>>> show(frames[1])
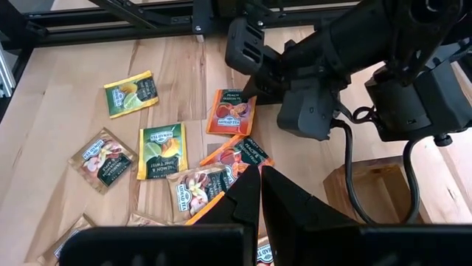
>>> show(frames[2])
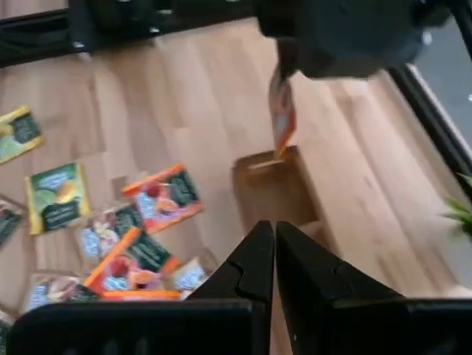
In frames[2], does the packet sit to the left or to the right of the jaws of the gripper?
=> left
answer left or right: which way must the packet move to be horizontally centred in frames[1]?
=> right
